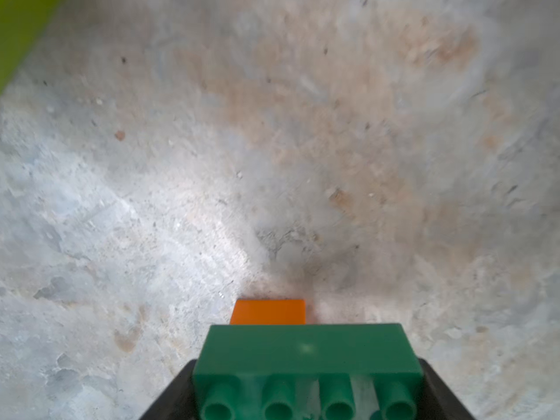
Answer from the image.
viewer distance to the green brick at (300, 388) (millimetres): 76
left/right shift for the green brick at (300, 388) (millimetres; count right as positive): -1
